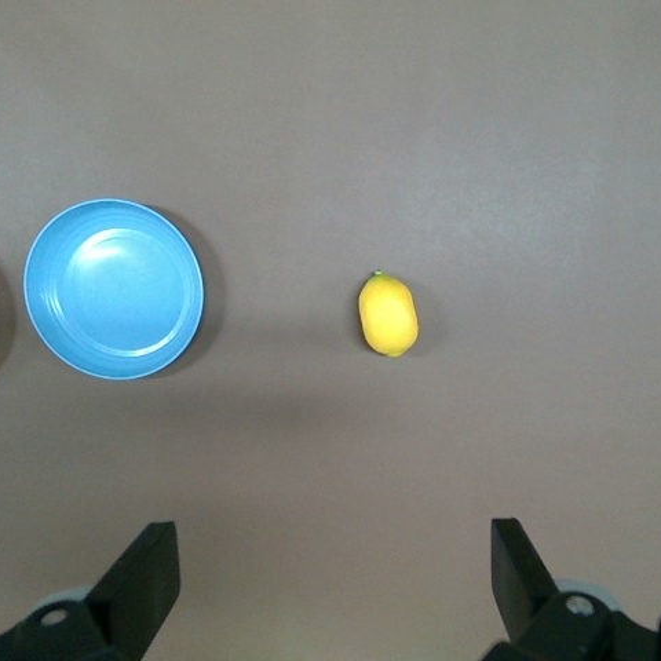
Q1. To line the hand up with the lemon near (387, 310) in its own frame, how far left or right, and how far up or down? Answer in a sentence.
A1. The gripper should go 3.1 cm to the right and 3.8 cm up.

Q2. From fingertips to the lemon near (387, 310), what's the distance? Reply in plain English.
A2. Straight-line range from the fingertips to the lemon near (387, 310): 38.7 cm.

